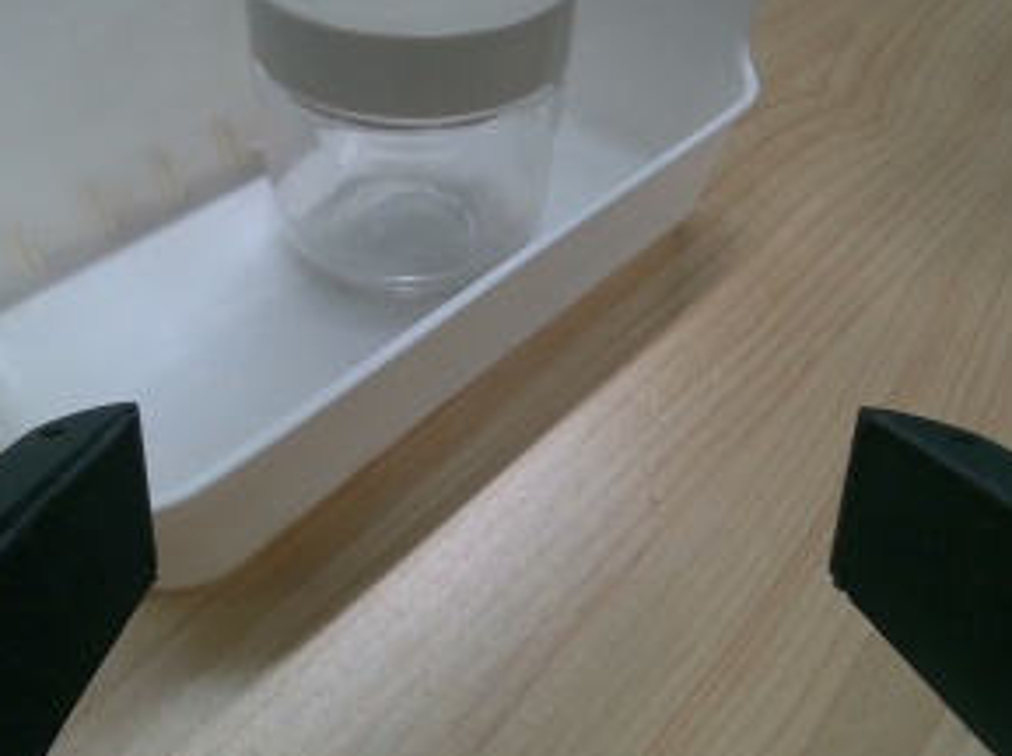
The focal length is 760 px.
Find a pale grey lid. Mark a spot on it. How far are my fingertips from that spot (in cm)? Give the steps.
Where the fingertips would meet: at (492, 439), depth ≈ 11.4 cm
Pale grey lid: at (393, 43), depth ≈ 15.1 cm
Forward = object depth − fingertip depth = 15.1 − 11.4 = 3.7 cm
Right of the fingertips ≈ -1.6 cm
Down from the fingertips ≈ -7.6 cm
Total distance = √(forward² + right² + down²) = √(3.7² + (-1.6)² + (-7.6)²) = 8.6 cm
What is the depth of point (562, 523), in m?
0.188
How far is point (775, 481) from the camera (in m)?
0.196
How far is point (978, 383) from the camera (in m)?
0.218
